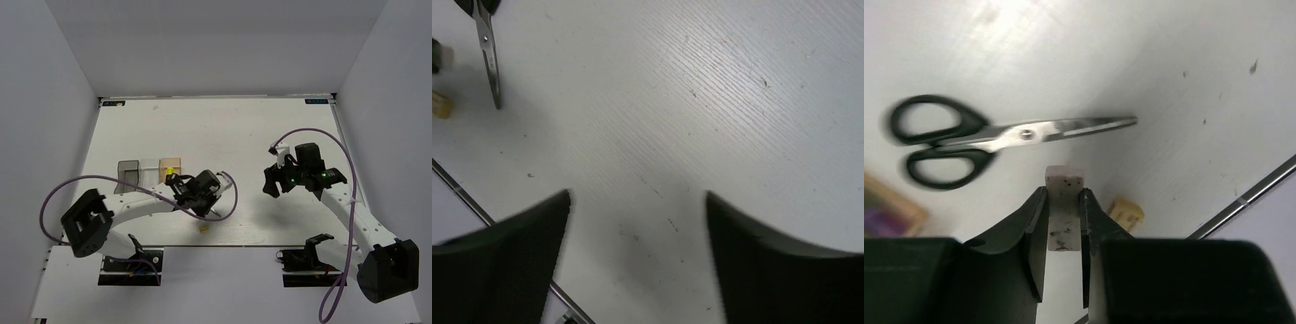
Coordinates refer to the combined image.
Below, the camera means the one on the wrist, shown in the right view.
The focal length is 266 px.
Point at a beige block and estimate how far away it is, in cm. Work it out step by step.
Pixel: (1126, 214)
Endpoints: (1113, 201), (1138, 223)
Apparent span = sqrt((1138 - 1113)^2 + (223 - 201)^2) = 33 px
True span ≈ 2.4 cm
Distance = focal length * true span / apparent span = 266 * 2.4 / 33 = 19.3 cm
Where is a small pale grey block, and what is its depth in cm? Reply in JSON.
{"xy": [1064, 181], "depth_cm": 13.9}
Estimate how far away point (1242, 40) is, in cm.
15.6
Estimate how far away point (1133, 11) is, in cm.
14.9
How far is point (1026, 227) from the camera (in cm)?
8.9
